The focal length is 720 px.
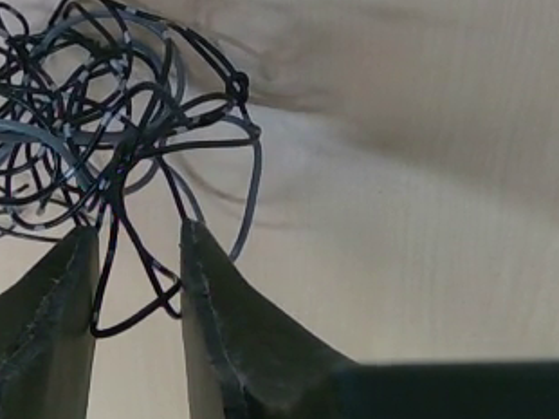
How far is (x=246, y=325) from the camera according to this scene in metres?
0.092

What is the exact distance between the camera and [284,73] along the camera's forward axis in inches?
6.61

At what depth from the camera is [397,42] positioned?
0.503 feet

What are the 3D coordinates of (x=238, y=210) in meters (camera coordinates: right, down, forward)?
(-0.011, 0.000, 0.195)

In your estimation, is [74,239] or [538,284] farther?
[538,284]

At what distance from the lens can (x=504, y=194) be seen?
161mm

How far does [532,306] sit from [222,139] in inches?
3.21

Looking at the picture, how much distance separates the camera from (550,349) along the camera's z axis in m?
0.175

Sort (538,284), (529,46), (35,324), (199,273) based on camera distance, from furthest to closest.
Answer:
(538,284) > (529,46) > (199,273) > (35,324)

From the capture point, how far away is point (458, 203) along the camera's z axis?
0.166 meters

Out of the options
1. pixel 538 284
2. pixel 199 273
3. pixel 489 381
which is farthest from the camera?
pixel 538 284

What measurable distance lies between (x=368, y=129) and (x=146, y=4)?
6.3 centimetres

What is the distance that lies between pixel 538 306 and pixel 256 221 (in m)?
0.069

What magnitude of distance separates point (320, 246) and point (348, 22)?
0.060 metres

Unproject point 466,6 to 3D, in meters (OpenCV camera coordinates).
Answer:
(0.036, -0.040, 0.144)

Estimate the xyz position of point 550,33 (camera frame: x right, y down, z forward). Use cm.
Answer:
(5.0, -3.3, 14.0)

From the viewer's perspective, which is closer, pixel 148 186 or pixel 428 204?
pixel 428 204

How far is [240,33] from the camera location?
0.167 m

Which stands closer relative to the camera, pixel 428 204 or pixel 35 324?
pixel 35 324

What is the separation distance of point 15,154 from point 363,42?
0.365ft

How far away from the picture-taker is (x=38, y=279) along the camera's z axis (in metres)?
0.106

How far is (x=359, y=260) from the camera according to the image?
186mm

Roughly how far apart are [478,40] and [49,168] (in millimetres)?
127
